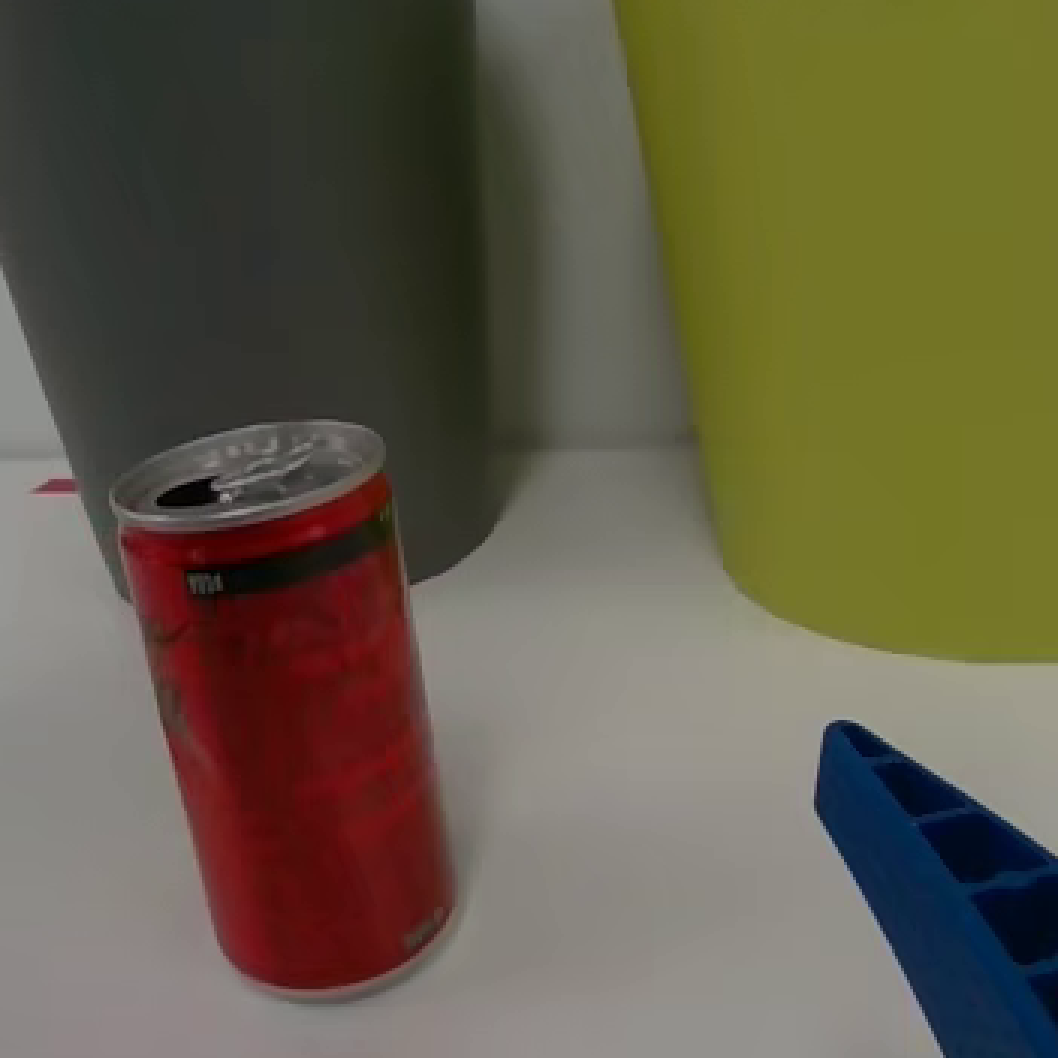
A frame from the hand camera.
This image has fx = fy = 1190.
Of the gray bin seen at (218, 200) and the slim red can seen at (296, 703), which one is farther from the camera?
gray bin
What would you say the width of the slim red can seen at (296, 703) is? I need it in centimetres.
5.0
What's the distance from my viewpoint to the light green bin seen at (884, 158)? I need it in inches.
10.6
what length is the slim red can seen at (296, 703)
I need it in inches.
4.4
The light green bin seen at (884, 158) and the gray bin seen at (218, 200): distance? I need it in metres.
0.184
